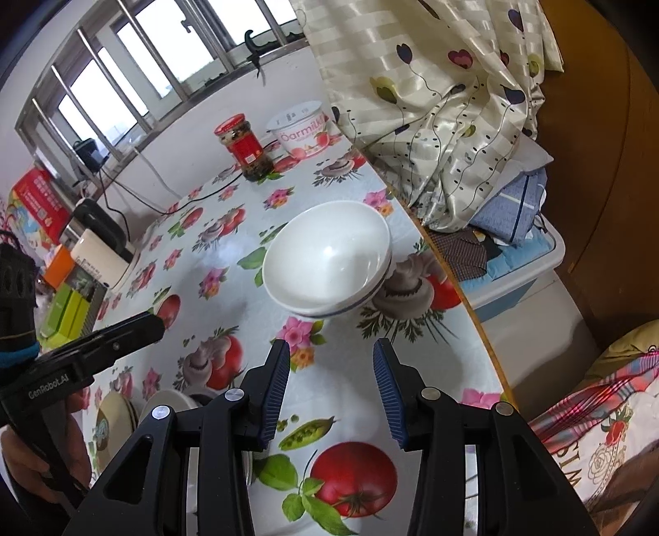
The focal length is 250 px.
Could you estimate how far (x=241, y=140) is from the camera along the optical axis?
15.35 inches

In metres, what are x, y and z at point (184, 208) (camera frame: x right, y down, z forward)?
(-0.375, -0.186, 0.563)

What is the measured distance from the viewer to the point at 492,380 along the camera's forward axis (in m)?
0.149

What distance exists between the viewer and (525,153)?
0.420m

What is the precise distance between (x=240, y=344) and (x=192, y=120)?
592 mm

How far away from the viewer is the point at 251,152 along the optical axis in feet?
1.366

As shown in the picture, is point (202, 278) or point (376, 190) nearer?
point (376, 190)

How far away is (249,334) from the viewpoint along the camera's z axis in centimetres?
26.1

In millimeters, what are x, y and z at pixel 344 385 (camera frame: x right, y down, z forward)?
(12, 87, 196)

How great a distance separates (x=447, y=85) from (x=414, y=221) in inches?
13.40

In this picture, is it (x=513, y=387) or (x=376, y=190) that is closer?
(x=376, y=190)

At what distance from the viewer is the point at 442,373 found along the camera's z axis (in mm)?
171

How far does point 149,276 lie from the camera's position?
0.441 meters

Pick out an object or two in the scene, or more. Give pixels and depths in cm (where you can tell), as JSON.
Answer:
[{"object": "blue bin", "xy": [515, 264], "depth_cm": 49.2}, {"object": "kettle", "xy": [103, 251]}, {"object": "blue-rimmed bowl", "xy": [325, 264], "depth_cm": 24.4}]

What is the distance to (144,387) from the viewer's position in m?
0.279

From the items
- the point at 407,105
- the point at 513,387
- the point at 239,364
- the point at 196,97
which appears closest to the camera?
the point at 239,364

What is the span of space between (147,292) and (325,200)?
0.390 m

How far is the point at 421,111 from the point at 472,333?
1.413 ft
